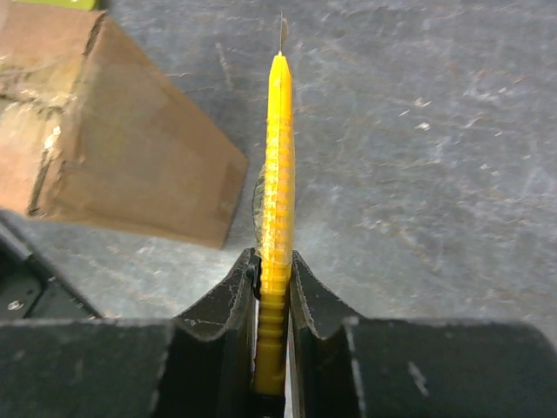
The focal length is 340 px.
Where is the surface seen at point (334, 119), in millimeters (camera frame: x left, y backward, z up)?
(-59, -348, 92)

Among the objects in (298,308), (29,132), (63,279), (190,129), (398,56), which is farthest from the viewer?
(63,279)

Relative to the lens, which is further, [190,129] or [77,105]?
[190,129]

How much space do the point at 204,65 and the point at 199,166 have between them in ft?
0.62

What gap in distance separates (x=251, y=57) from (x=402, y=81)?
0.550ft

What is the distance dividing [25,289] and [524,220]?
52.9cm

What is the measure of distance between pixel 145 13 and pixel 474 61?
39.6cm

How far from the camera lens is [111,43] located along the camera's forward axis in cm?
16.4

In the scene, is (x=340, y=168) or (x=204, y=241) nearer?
(x=204, y=241)

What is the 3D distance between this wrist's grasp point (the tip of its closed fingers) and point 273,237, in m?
0.05

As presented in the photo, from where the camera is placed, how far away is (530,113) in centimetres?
30.2

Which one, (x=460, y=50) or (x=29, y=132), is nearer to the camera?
(x=29, y=132)

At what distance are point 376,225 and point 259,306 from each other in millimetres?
239

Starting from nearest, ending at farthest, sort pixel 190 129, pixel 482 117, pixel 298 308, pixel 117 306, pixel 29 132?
1. pixel 298 308
2. pixel 29 132
3. pixel 190 129
4. pixel 482 117
5. pixel 117 306

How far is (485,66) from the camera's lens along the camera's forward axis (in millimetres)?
319

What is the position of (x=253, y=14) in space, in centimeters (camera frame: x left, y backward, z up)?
(2.7, -39.6, 22.9)

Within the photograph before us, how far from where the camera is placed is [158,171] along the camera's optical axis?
0.22 metres

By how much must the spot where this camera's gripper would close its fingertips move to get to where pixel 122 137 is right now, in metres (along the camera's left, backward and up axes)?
(0.083, -0.037, 0.061)

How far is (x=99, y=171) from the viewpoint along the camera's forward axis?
0.18m

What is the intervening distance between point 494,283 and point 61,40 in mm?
346

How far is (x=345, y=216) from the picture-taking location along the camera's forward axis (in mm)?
328

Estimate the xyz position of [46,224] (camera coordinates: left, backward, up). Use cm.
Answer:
(28.7, -42.0, -1.8)

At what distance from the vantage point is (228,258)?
1.153 ft

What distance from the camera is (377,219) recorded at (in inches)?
12.61

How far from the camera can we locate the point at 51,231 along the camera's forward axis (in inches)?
16.40

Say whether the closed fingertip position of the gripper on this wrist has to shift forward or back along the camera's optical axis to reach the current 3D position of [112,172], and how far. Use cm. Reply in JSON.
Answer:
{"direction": "forward", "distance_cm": 3.7}

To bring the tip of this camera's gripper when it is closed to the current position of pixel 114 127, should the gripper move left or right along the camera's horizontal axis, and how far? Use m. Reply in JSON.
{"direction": "left", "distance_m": 0.084}
